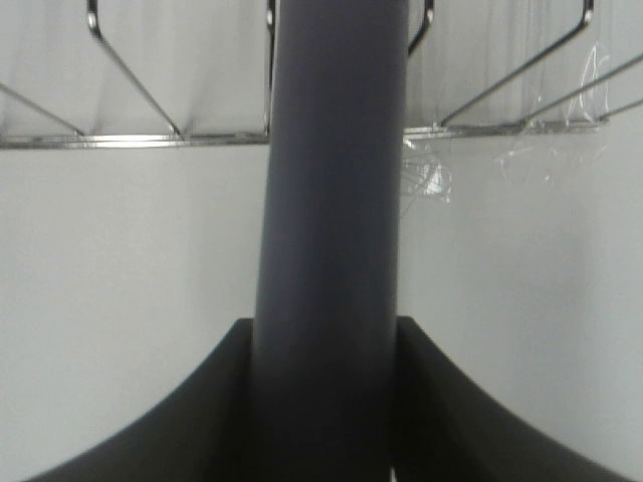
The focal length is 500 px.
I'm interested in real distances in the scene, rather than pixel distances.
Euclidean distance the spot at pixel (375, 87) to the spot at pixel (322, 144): 1.7 centimetres
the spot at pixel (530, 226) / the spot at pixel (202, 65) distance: 16.2 centimetres
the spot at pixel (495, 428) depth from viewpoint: 7.4 centimetres
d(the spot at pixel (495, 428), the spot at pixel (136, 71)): 19.6 centimetres
